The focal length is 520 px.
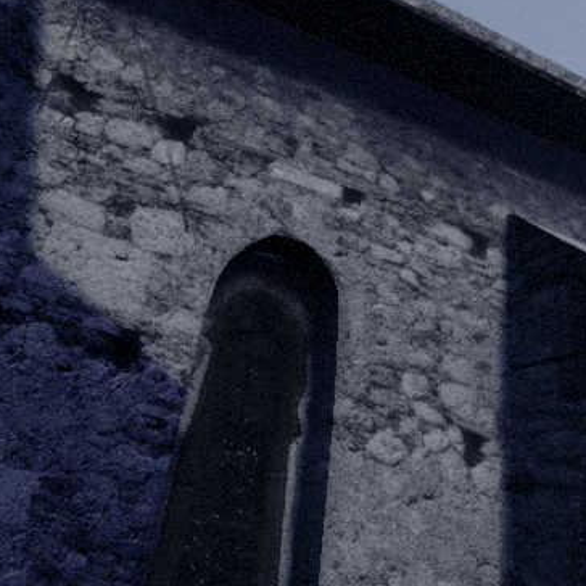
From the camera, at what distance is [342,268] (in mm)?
3600

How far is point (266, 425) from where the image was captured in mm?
3380

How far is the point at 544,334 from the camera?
3785mm

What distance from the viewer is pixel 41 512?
237 centimetres

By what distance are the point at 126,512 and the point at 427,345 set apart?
2240mm

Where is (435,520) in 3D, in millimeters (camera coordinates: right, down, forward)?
(837, 1395, 3358)

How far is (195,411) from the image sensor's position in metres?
3.19

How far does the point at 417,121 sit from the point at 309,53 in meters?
1.02

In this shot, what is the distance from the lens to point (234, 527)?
10.2 feet

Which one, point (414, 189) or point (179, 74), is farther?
point (414, 189)

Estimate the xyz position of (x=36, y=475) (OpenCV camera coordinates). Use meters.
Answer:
(-1.29, 0.92, 2.41)

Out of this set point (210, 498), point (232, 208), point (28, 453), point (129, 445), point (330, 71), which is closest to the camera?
point (28, 453)

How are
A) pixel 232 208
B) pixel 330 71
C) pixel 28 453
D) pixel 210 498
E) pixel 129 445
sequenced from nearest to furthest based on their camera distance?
1. pixel 28 453
2. pixel 129 445
3. pixel 210 498
4. pixel 232 208
5. pixel 330 71

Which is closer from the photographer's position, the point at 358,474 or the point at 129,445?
the point at 129,445

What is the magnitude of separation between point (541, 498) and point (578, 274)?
1434 mm

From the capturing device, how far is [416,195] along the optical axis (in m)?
4.09

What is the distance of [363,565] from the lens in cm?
306

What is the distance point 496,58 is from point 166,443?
354 cm

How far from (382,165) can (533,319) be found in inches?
59.6

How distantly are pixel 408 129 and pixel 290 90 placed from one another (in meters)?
1.02

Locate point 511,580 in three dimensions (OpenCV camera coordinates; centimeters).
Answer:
(131, 178, 347)

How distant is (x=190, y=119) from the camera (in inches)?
134

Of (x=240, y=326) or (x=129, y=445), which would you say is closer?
(x=129, y=445)
